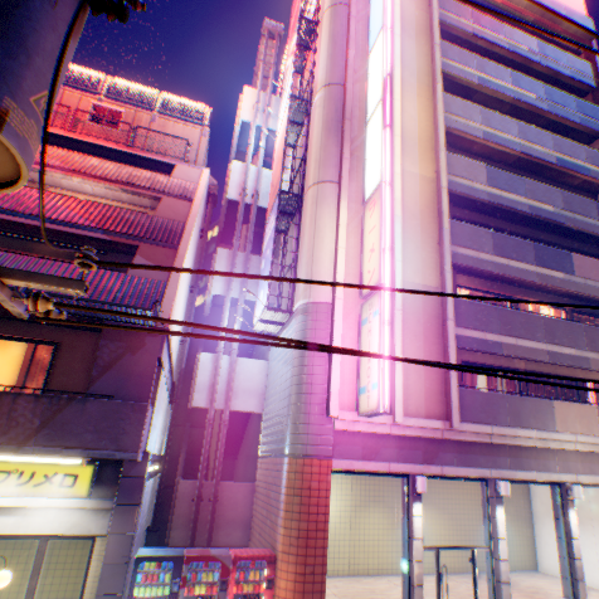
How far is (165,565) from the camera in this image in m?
9.58

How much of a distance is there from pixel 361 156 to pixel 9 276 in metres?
13.7

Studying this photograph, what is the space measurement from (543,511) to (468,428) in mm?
12134

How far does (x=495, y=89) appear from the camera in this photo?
60.2ft

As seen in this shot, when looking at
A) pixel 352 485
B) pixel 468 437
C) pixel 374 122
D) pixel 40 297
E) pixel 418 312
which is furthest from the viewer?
pixel 352 485

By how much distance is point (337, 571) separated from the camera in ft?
53.8

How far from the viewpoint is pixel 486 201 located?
51.7ft

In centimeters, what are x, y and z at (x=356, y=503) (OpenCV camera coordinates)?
(265, 933, 1759)

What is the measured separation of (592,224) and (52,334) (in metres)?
20.5

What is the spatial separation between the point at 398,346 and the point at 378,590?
973 cm

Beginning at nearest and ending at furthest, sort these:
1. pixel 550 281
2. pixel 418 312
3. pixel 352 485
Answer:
pixel 418 312 < pixel 550 281 < pixel 352 485

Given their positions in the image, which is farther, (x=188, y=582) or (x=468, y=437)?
(x=468, y=437)

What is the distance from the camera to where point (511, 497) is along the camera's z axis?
64.4 feet

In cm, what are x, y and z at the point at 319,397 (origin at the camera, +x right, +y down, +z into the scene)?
(59, 279, 1125)

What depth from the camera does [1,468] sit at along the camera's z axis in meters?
8.96

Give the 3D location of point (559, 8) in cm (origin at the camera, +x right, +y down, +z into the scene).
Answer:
(1419, -1575, 2188)

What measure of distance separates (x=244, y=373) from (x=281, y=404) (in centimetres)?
362

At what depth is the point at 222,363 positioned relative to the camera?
15901mm

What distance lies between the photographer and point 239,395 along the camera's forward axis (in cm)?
1561

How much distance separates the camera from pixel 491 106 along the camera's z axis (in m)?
19.7

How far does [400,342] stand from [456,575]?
12.6 m

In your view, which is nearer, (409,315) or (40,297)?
(40,297)

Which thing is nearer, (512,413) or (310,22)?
(512,413)
